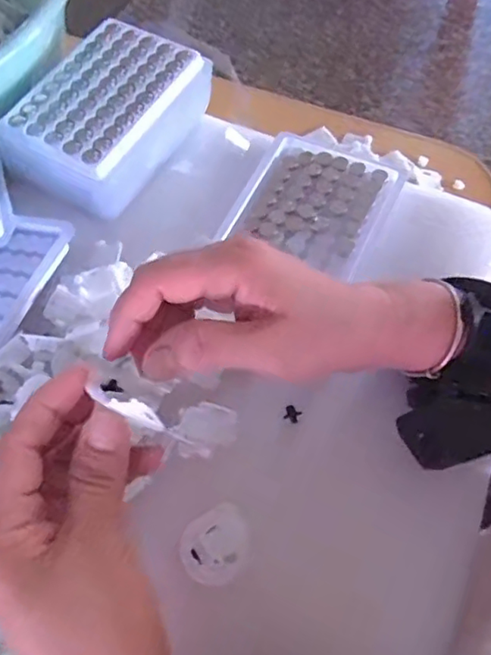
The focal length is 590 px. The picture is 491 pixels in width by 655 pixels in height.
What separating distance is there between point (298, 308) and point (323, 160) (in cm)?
17.7

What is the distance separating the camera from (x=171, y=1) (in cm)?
152.8

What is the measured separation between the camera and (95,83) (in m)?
0.394

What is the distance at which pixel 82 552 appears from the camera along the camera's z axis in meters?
0.222

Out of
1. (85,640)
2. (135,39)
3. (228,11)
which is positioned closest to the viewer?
(85,640)

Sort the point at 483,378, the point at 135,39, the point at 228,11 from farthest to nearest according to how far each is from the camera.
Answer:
the point at 228,11 > the point at 135,39 > the point at 483,378

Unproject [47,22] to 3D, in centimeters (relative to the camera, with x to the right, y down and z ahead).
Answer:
(-14.0, -21.6, 41.0)

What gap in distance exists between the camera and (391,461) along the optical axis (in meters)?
0.330

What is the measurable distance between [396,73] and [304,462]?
53.40 inches

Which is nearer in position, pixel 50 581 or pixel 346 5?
pixel 50 581

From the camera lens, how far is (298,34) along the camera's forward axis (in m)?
1.503

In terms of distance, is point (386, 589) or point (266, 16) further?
point (266, 16)

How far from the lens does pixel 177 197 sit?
399 millimetres

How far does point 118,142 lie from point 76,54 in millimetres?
89

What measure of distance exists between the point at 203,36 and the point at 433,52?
0.601 m

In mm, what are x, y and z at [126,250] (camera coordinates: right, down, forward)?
(-79, -51, 390)

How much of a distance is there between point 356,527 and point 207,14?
1514 millimetres

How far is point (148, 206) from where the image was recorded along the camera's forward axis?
39.4 cm

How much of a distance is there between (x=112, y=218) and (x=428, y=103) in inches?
46.71

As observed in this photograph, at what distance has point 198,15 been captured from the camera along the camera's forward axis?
1.518 meters

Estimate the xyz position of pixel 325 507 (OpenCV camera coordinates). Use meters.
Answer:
(0.043, 0.097, 0.325)

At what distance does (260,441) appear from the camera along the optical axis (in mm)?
332
